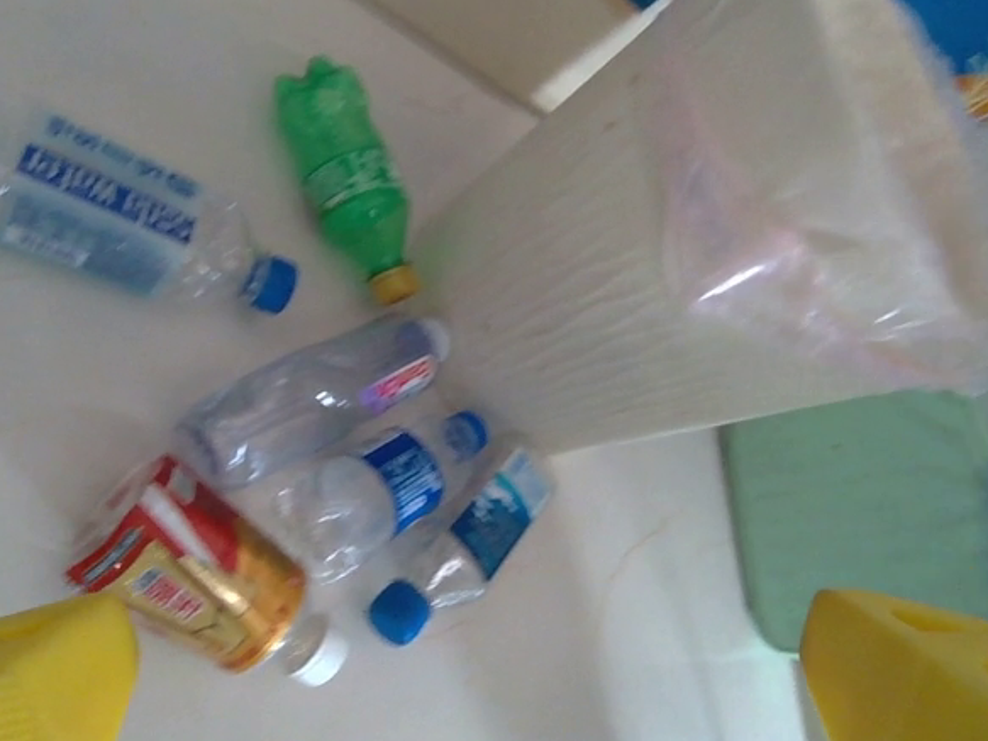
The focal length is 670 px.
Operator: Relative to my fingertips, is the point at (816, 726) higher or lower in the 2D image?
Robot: lower
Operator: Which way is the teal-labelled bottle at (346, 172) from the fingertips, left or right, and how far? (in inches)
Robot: left 2.8 in
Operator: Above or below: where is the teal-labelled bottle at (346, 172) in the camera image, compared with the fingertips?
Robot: above
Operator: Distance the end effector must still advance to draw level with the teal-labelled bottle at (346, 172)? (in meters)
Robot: ~0.355 m
